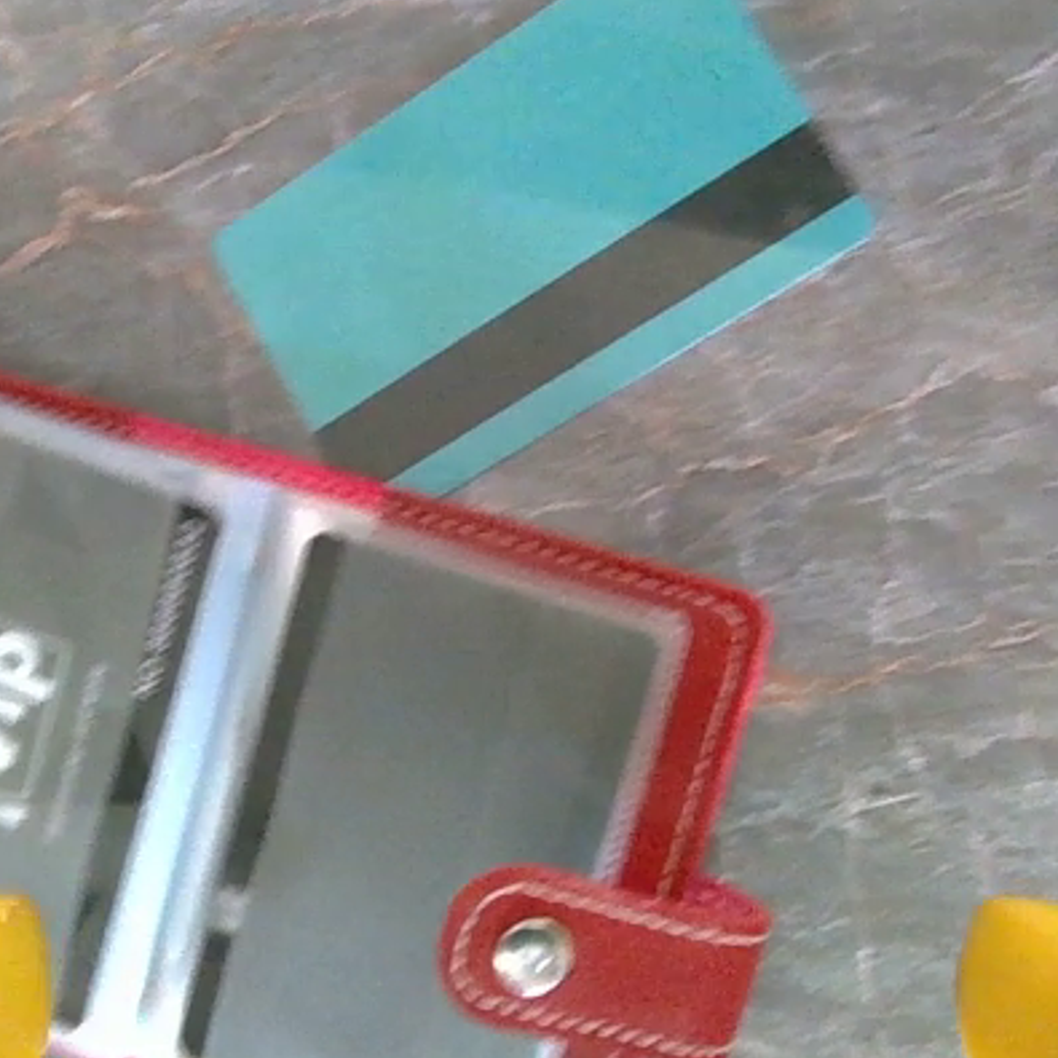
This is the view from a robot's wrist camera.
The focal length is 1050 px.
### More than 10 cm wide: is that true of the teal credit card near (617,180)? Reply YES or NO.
NO.

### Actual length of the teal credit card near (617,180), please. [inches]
3.3

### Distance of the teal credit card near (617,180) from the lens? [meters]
0.152

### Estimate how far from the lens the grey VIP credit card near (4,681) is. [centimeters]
15.9

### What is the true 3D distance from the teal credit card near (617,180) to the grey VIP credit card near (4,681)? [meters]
0.119

